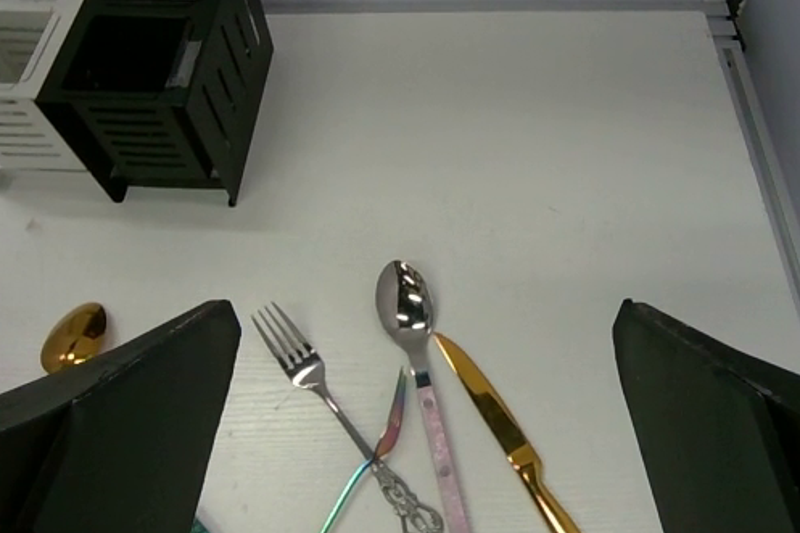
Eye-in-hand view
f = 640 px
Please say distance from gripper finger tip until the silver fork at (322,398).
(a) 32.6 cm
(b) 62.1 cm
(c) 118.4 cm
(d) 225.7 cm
a
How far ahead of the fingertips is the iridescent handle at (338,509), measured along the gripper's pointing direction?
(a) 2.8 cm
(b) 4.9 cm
b
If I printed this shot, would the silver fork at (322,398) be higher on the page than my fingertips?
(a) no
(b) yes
a
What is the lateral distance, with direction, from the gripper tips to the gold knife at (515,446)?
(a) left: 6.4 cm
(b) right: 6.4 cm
b
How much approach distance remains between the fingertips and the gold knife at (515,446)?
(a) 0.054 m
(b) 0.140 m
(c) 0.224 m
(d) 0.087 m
d
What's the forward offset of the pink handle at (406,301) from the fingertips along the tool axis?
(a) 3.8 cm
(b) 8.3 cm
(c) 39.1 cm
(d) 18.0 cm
d
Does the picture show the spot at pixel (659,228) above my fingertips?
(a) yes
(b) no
a
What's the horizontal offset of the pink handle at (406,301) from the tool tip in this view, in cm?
left: 1.2 cm
